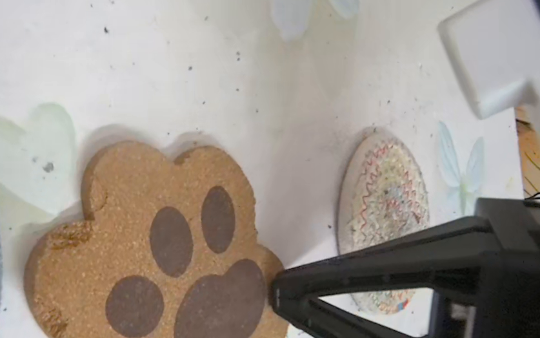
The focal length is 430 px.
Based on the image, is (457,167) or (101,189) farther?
(457,167)

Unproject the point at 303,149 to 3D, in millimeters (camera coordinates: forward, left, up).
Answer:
(238, -14, 8)

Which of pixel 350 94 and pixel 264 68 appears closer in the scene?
pixel 264 68

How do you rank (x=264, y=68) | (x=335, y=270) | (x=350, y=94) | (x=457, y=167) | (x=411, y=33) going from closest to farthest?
(x=335, y=270)
(x=264, y=68)
(x=350, y=94)
(x=411, y=33)
(x=457, y=167)

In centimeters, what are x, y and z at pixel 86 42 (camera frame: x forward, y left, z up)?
(14.4, 6.3, 4.1)

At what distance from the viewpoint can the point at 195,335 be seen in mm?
161

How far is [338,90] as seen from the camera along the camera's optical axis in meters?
0.270

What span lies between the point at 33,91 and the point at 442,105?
32.7cm

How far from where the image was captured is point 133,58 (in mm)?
159

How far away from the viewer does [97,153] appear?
5.57 inches

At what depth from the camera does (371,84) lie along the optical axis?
301 millimetres

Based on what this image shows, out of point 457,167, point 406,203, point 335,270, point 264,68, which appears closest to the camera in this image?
point 335,270

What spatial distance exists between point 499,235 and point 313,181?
94 mm

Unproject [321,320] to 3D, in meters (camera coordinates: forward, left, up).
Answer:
(0.189, -0.020, -0.060)

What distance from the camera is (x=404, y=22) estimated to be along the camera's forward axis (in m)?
0.345

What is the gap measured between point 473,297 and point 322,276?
0.051m

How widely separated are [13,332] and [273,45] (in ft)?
0.556

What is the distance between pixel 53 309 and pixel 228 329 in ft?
0.255

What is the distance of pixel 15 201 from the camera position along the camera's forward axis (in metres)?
0.118

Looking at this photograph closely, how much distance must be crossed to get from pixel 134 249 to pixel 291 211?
9.9 centimetres

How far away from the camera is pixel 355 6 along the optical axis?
0.293 meters

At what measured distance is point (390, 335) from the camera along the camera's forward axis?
192mm

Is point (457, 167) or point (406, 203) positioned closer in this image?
point (406, 203)
